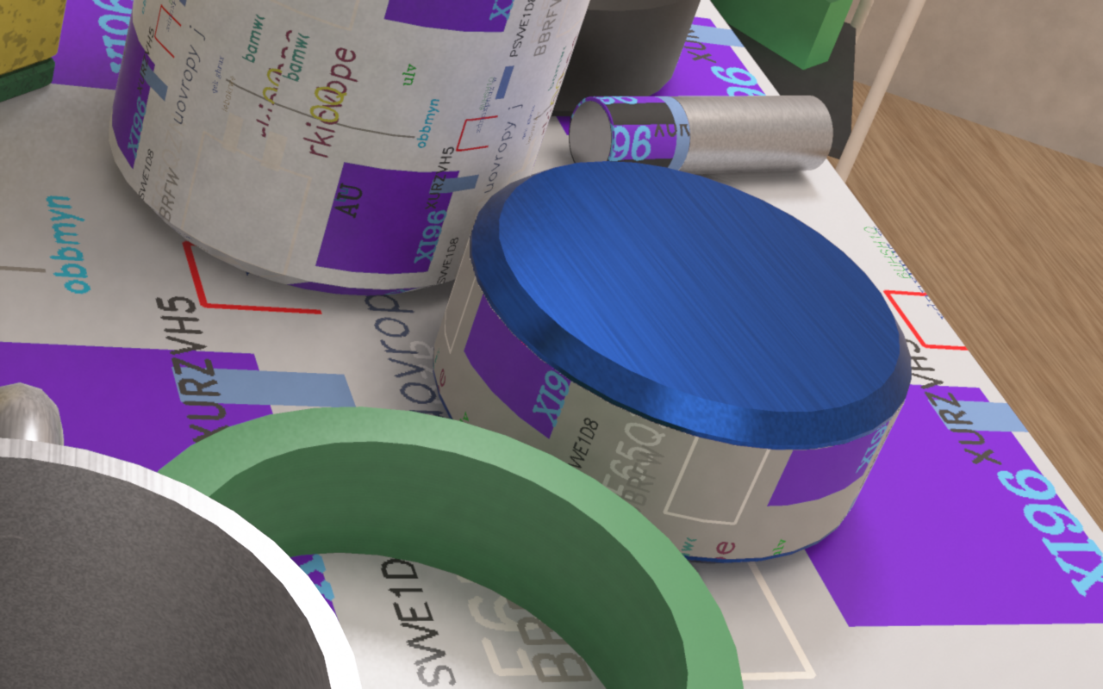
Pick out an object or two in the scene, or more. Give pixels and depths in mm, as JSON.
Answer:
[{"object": "battery", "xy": [704, 133], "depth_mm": 460}]

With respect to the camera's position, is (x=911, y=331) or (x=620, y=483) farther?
(x=911, y=331)

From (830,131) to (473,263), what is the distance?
0.154 metres

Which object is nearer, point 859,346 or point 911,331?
point 859,346

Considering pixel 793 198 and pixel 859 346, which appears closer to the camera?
pixel 859 346

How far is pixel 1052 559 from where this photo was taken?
38.9cm

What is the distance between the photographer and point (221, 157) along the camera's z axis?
0.369m

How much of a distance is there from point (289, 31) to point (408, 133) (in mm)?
29

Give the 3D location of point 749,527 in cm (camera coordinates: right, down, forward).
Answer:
(3.4, 3.2, 34.7)

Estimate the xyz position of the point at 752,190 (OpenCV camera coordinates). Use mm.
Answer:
(48, -37, 477)

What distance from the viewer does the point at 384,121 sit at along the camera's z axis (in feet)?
1.186

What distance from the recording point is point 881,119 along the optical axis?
264.4 centimetres

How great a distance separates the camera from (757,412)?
336mm

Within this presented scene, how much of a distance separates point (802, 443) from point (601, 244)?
0.055 m

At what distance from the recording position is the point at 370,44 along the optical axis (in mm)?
352

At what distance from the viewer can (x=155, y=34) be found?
0.372 metres

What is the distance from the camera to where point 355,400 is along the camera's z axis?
14.33 inches

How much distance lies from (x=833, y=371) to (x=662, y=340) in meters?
0.032
